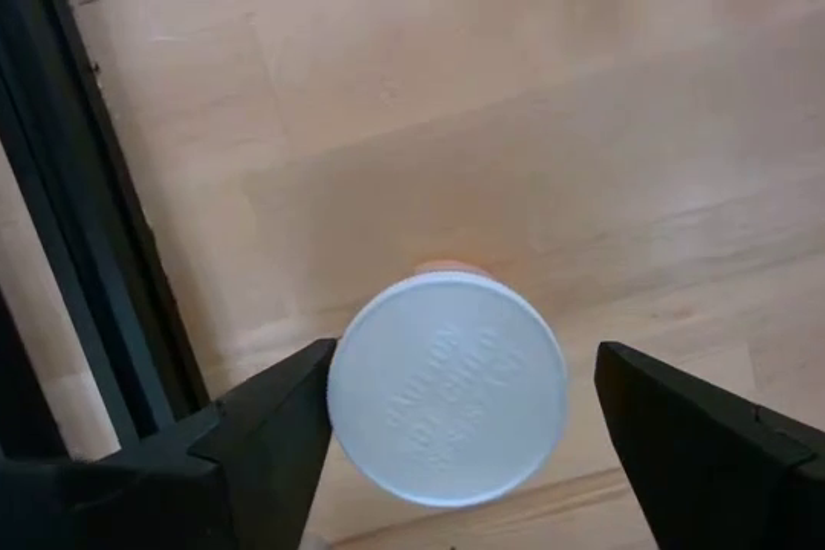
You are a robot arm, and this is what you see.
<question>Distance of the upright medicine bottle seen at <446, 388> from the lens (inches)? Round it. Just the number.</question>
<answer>4</answer>
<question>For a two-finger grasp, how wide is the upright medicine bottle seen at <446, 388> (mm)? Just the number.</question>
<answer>44</answer>
